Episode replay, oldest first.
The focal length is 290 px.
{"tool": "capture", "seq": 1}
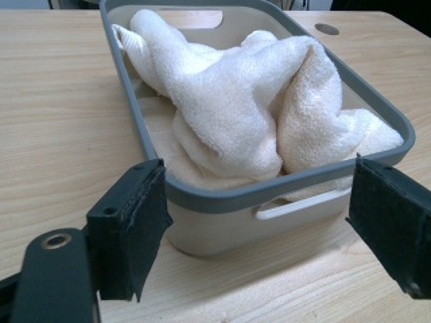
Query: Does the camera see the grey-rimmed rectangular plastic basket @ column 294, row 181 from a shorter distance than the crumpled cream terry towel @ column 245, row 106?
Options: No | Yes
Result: Yes
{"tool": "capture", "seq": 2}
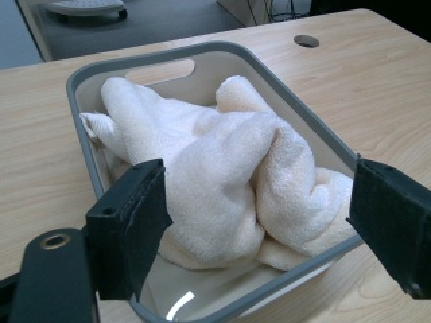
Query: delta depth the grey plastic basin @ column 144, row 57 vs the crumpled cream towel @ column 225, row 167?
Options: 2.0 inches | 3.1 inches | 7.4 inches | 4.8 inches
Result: 4.8 inches
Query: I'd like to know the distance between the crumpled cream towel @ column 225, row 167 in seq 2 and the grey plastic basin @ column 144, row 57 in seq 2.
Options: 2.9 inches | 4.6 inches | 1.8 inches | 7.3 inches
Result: 7.3 inches
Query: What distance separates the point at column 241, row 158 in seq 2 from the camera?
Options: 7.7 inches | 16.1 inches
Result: 7.7 inches
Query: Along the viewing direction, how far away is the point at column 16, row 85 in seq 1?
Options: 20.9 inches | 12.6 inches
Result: 12.6 inches
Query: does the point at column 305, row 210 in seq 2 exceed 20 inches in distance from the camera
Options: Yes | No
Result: No
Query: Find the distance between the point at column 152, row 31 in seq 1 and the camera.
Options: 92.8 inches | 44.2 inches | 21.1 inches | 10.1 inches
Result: 10.1 inches
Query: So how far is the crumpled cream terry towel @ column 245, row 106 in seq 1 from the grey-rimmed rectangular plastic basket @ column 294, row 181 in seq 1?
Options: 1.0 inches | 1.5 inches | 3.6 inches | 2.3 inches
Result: 2.3 inches
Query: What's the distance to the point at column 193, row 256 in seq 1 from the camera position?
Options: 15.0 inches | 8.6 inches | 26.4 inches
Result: 8.6 inches
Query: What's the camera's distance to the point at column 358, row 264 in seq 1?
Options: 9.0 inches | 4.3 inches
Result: 9.0 inches
